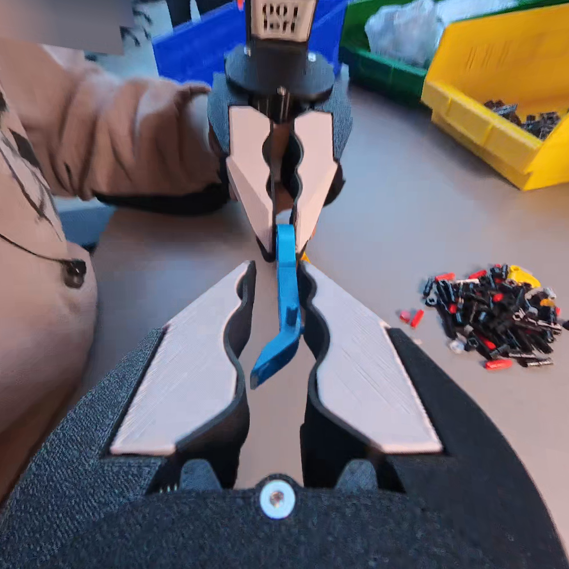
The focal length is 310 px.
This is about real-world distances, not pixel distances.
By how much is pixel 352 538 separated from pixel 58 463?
2.17 inches

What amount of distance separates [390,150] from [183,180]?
25.8cm

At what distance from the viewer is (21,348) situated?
7.19 inches

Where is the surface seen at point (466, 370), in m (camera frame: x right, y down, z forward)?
(0.121, 0.058, 0.208)

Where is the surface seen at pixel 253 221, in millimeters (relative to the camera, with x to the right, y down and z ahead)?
(-17, -34, 173)

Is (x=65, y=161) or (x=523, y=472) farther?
(x=65, y=161)

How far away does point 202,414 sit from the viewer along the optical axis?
68 mm

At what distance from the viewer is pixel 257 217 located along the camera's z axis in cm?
17.2

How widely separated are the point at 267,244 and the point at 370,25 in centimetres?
49.2

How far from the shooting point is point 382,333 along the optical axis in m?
0.093

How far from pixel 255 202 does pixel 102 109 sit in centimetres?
24.9

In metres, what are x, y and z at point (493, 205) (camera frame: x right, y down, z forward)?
(0.209, -0.078, 0.320)

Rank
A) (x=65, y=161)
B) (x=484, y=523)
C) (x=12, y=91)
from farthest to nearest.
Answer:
(x=65, y=161) > (x=12, y=91) > (x=484, y=523)

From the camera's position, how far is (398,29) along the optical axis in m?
0.432

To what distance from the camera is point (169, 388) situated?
74 millimetres

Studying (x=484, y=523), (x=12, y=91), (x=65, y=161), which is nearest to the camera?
(x=484, y=523)

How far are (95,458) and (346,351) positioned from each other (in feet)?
0.204

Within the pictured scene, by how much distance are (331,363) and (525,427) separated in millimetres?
174

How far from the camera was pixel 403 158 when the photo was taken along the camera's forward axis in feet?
1.293

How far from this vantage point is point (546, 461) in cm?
17.0

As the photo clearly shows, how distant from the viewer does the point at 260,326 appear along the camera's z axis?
0.803 feet

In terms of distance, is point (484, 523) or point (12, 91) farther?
point (12, 91)
